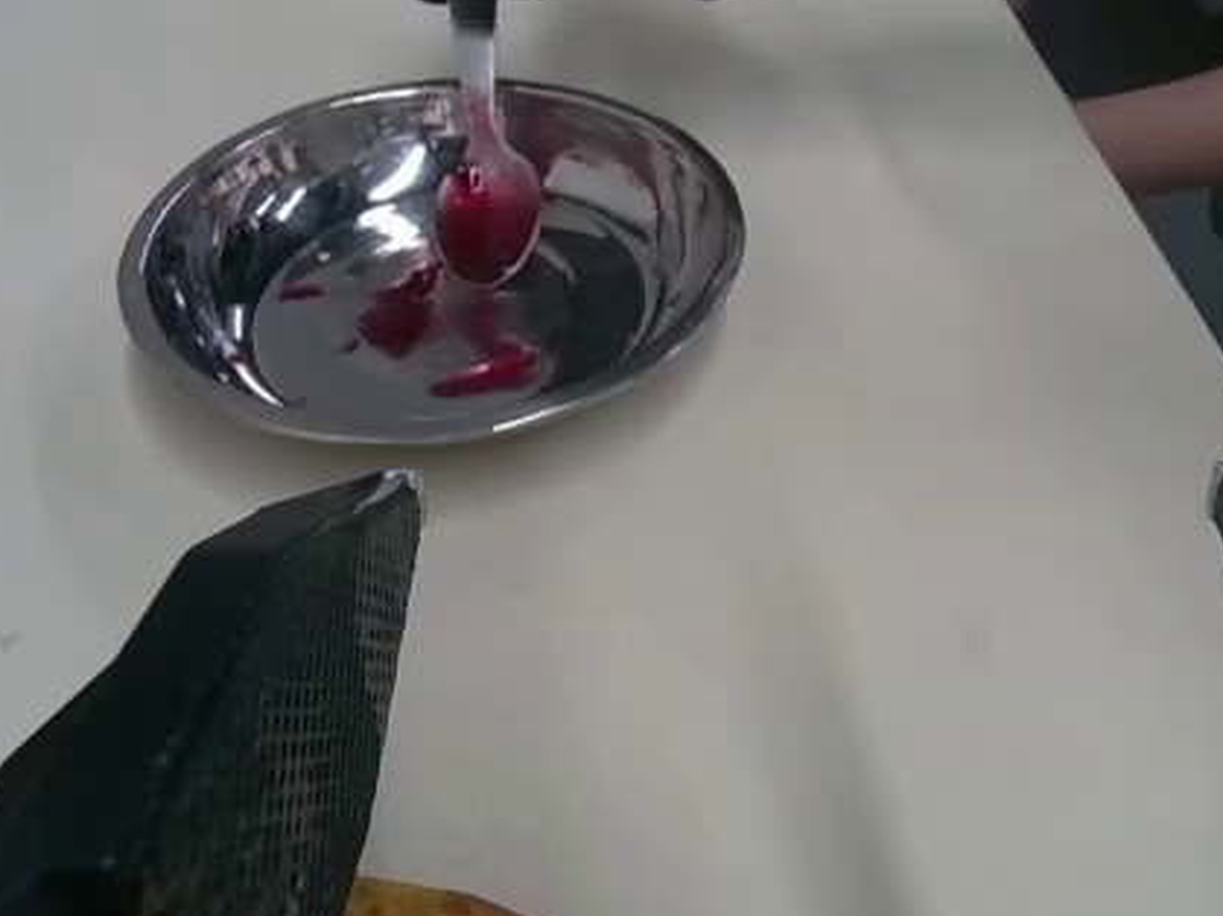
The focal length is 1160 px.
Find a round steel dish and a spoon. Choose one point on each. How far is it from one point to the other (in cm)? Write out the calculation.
Round steel dish: at (281, 281), depth ≈ 28.7 cm
Spoon: at (488, 199), depth ≈ 28.4 cm
Difference across the image ≈ 5.6 cm
Depth difference = 28.7 - 28.4 = 0.3 cm
Distance = √(difference across the image² + depth difference²) = √(5.6² + 0.3²) = 5.6 cm
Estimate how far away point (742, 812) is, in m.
0.190
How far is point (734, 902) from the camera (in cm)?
17.9
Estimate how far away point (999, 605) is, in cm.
22.2
